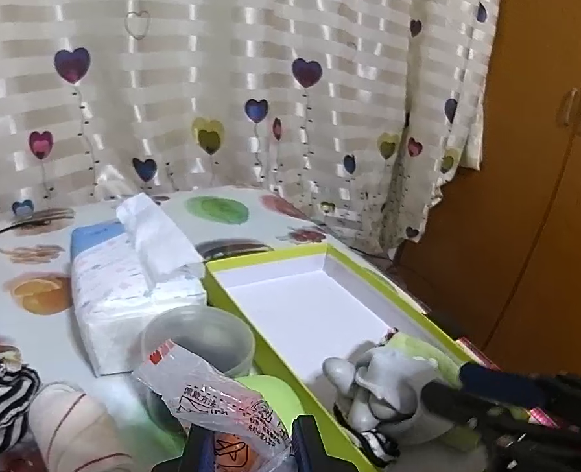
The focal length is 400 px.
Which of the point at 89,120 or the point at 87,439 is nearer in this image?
the point at 87,439

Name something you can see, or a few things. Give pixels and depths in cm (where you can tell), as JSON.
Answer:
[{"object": "clear tub", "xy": [200, 338]}, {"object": "cream roll", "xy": [75, 455], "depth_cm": 15.5}, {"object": "crinkled clear plastic bag", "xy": [224, 410]}, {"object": "grey cloth", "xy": [373, 383], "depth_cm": 22.6}, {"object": "wardrobe", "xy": [575, 142]}, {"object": "tissue pack", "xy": [135, 286], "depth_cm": 25.1}]

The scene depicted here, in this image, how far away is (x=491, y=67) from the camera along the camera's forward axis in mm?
903

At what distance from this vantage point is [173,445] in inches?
8.54

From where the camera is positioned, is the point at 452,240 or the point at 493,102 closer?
the point at 493,102

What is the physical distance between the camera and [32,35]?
47.5 cm

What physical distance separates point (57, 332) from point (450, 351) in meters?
0.338

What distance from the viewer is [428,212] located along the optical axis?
3.693 ft

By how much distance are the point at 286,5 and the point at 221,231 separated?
504 mm

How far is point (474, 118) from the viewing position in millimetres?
959

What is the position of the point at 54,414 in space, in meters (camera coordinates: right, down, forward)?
(-0.126, 0.091, 0.171)

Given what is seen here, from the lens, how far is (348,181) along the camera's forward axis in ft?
3.121

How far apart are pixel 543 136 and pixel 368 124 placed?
0.441 metres

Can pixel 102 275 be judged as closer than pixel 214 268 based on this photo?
Yes

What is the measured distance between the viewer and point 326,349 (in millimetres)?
328

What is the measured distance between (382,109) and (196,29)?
486 mm

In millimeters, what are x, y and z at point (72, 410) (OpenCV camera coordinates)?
(-116, 89, 176)

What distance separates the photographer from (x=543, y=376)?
19.5 cm
